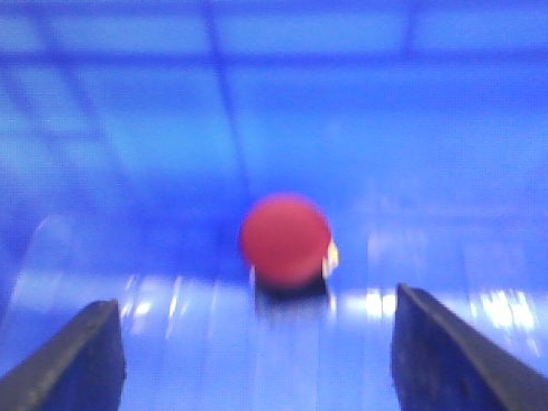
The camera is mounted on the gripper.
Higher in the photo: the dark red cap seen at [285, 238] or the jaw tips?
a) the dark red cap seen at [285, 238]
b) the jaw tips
a
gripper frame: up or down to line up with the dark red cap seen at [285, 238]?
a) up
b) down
b
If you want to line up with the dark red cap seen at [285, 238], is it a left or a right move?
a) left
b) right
b
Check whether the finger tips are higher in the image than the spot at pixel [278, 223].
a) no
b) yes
a
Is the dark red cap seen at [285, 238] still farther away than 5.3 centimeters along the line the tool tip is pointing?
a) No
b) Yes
b
